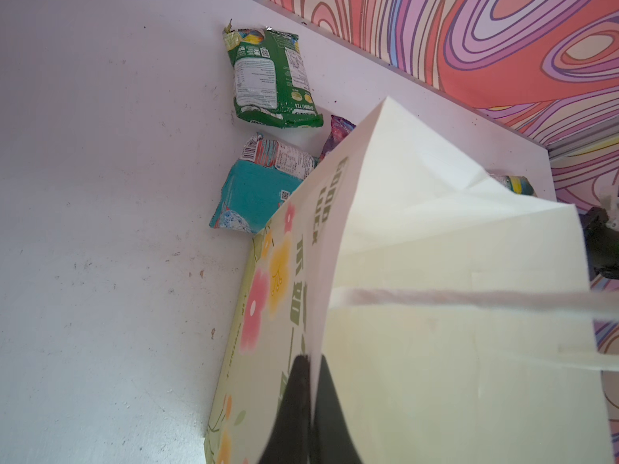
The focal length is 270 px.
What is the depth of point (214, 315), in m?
0.30
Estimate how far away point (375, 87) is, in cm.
49.2
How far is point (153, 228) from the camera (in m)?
0.30
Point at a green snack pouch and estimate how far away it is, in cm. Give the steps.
Pixel: (271, 88)
Opposite edges: (265, 28), (281, 127)
Size in pixels = √((281 - 265)² + (127 - 28)²) = 100 px
Physical size ≈ 13.8 cm
Distance = focal length · physical size / size in pixels = 270 · 13.8 / 100 = 37.3 cm
